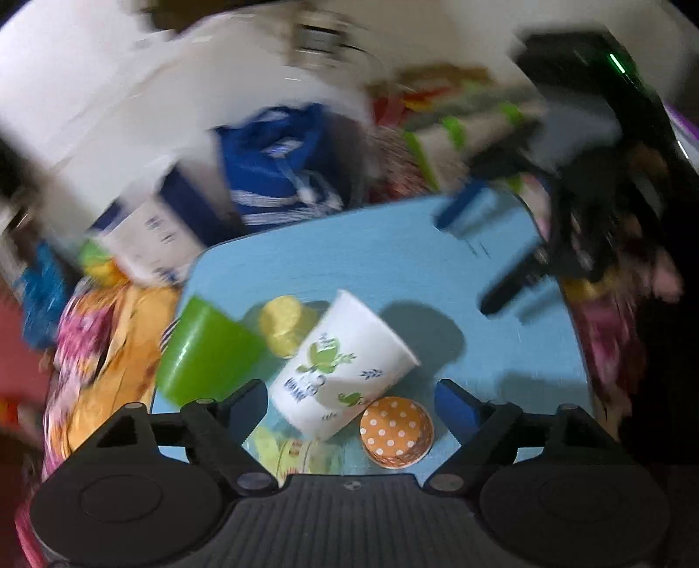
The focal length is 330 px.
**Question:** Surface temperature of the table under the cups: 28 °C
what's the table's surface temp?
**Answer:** 28 °C

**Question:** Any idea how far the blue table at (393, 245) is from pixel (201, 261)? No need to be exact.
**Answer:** 24 cm

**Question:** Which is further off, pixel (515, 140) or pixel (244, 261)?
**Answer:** Pixel (244, 261)

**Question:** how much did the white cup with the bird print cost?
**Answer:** I can't tell the price of the white cup from the photo.

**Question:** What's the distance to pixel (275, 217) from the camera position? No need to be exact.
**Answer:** 65 cm

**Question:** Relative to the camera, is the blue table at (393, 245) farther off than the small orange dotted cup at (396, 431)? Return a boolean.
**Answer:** True

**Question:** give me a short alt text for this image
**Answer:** A black gripper reaches over a tabletop with several cups on it, with another gripper at the right and bags in the background.

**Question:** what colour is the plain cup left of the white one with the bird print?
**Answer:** Bright green

